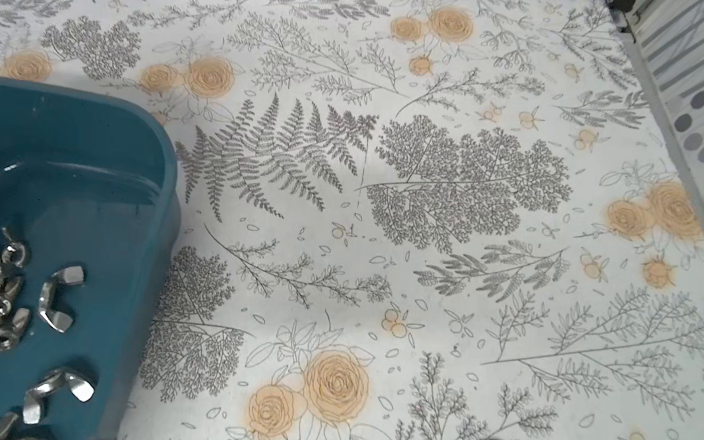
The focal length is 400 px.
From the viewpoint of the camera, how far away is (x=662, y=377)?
0.276m

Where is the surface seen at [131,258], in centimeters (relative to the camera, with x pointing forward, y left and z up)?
(24.4, 14.6, -2.3)

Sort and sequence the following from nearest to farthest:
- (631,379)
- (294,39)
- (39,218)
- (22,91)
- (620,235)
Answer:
(22,91)
(39,218)
(631,379)
(620,235)
(294,39)

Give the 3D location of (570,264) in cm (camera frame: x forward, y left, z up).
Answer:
(29.6, -14.6, -2.9)

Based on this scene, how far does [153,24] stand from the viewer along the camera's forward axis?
1.063 feet

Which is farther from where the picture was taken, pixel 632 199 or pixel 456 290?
pixel 632 199

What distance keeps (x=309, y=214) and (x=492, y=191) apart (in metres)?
0.135

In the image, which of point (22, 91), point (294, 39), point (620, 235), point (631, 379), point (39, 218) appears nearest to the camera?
point (22, 91)

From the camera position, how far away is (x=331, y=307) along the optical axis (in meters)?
0.255

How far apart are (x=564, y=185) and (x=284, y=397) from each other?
0.810 feet

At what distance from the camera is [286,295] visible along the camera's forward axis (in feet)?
0.830

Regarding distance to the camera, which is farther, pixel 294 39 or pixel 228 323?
pixel 294 39

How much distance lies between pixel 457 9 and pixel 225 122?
23.2 centimetres

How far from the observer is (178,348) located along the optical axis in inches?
8.99

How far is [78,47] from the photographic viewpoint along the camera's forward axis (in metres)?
0.303

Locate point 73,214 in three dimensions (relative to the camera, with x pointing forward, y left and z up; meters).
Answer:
(0.249, 0.191, 0.004)

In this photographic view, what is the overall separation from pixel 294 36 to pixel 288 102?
0.065 metres

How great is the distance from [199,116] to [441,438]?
263mm

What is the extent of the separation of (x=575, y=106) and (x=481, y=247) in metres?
0.151

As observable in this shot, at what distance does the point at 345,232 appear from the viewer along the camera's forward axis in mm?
278

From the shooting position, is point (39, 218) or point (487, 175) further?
point (487, 175)

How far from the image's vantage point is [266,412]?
0.224 meters

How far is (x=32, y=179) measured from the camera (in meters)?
0.253
